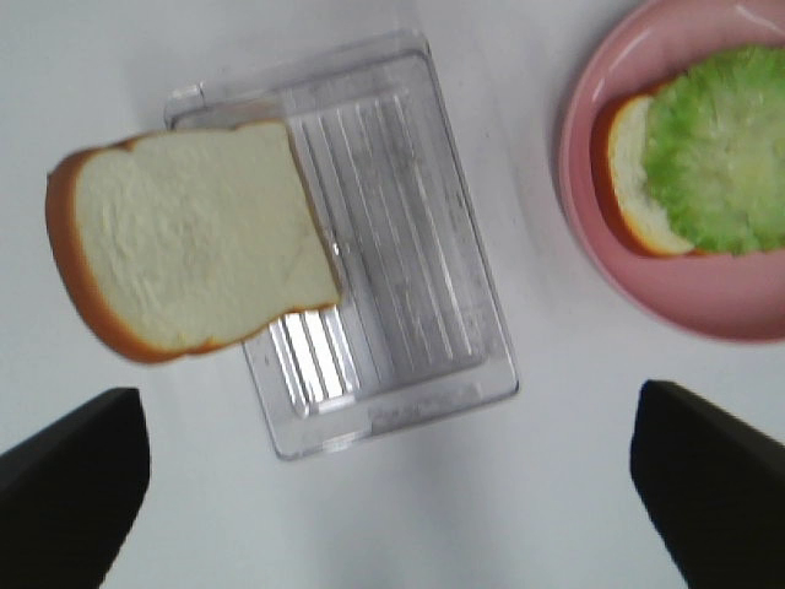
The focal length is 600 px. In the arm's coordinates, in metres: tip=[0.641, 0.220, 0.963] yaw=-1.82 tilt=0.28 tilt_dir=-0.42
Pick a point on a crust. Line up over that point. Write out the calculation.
Crust: pixel (102, 319)
Where the gripper would land: (363, 287)
Offset right in the image ~ -0.101 m
Offset up in the image ~ 0.001 m
Image right, in the arm's axes = (cos(yaw), sin(yaw)) = (cos(-1.82), sin(-1.82)) = (-0.247, -0.969)
Image up, in the arm's axes = (-sin(yaw), cos(yaw)) = (0.969, -0.247)
Move = offset right * image right + offset up * image up = -0.101 * (-0.247, -0.969) + 0.001 * (0.969, -0.247) = (0.026, 0.098) m
Target = tip + move = (0.641, 0.220) + (0.026, 0.098) = (0.667, 0.318) m
Distance to move = sqrt(0.026**2 + 0.098**2) = 0.101 m
Lined up to begin with (within 0.02 m)? 0.101 >= 0.02, so no
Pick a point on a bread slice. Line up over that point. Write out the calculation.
Bread slice: pixel (184, 236)
Where the gripper would land: (363, 287)
Offset right in the image ~ -0.079 m
Offset up in the image ~ 0.032 m
Image right, in the arm's axes = (cos(yaw), sin(yaw)) = (cos(-1.82), sin(-1.82)) = (-0.247, -0.969)
Image up, in the arm's axes = (-sin(yaw), cos(yaw)) = (0.969, -0.247)
Move = offset right * image right + offset up * image up = -0.079 * (-0.247, -0.969) + 0.032 * (0.969, -0.247) = (0.051, 0.069) m
Target = tip + move = (0.641, 0.220) + (0.051, 0.069) = (0.692, 0.289) m
Distance to move = sqrt(0.051**2 + 0.069**2) = 0.086 m
Lined up to begin with (within 0.02 m)? 0.086 >= 0.02, so no
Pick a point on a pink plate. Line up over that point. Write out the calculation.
Pink plate: pixel (729, 297)
Where the gripper would land: (363, 287)
Offset right in the image ~ 0.211 m
Offset up in the image ~ -0.002 m
Image right, in the arm's axes = (cos(yaw), sin(yaw)) = (cos(-1.82), sin(-1.82)) = (-0.247, -0.969)
Image up, in the arm's axes = (-sin(yaw), cos(yaw)) = (0.969, -0.247)
Move = offset right * image right + offset up * image up = 0.211 * (-0.247, -0.969) + (-0.002) * (0.969, -0.247) = (-0.054, -0.204) m
Target = tip + move = (0.641, 0.220) + (-0.054, -0.204) = (0.587, 0.016) m
Distance to move = sqrt((-0.054)**2 + (-0.204)**2) = 0.211 m
Lined up to begin with (within 0.02 m)? 0.211 >= 0.02, so no
